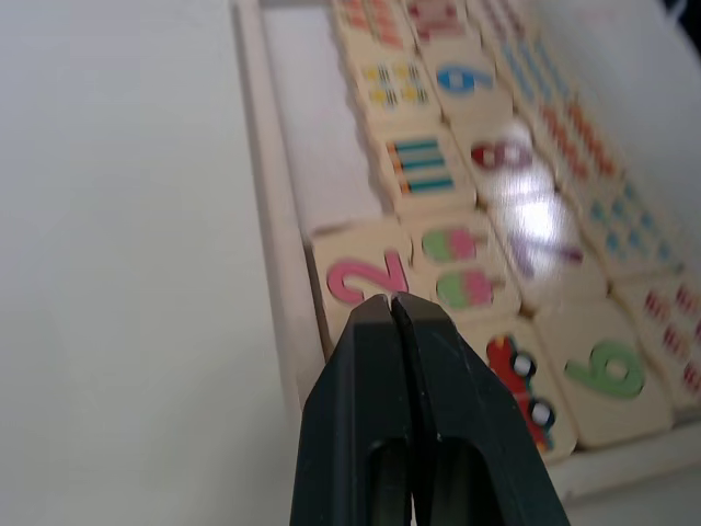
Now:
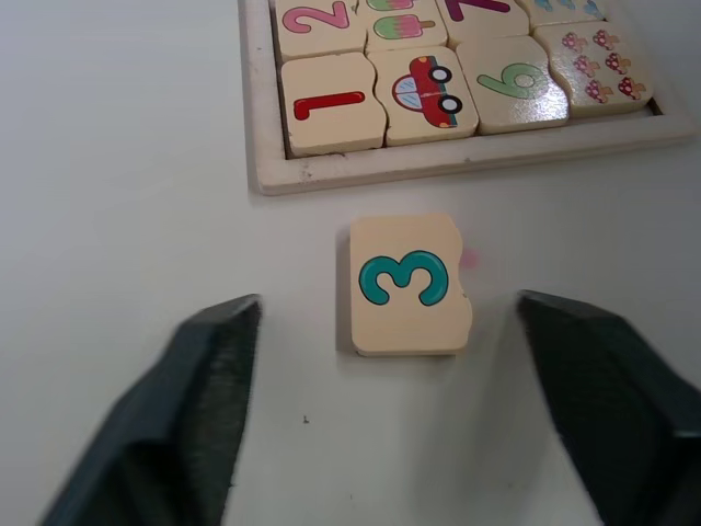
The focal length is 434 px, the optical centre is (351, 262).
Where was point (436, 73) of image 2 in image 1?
[518, 363]
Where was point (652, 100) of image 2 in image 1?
out of view
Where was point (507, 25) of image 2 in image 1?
[583, 282]
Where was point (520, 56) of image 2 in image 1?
[606, 330]
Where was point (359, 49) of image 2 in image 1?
hidden
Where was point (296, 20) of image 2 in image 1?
[343, 280]
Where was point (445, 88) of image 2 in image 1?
[531, 386]
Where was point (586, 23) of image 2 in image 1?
[665, 275]
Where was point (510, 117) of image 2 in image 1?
[611, 429]
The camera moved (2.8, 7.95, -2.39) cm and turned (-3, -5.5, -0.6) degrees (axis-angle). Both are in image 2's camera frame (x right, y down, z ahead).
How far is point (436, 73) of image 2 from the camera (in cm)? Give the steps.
Same point in image 1: (518, 363)
Lens distortion: small
With the camera's turn undone = (518, 363) rotated by (3, 5.5, 0.6) degrees = (565, 345)
Parallax in y = 345 - 73 = 272 px
Pixels from centre = 345 - 262 = 83 px
Depth = (focal length × move down - pixels from centre × move ahead) / parallax = (434 × 7.95 - 83 × (-2.39)) / 272 = (3450.3 - (-198.37)) / 272 = 3648.67 / 272 = 13.4 cm
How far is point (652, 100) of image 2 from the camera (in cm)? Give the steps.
Same point in image 1: out of view, so can't triangulate
Estimated depth ≈ 13.4 cm
